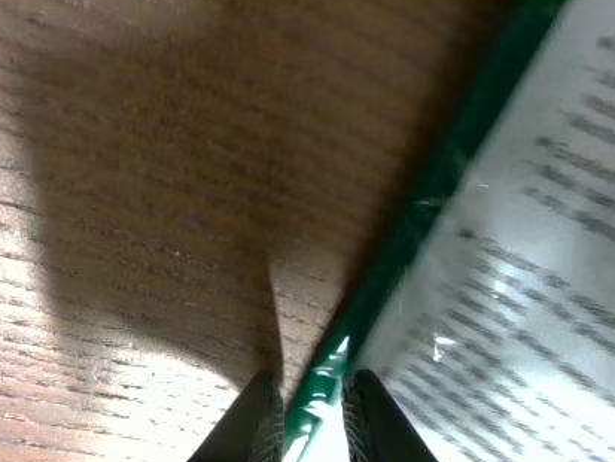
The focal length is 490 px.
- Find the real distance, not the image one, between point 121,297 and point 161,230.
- 1.4 cm.
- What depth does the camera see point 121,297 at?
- 8.3 cm.
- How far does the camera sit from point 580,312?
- 8.5 cm.
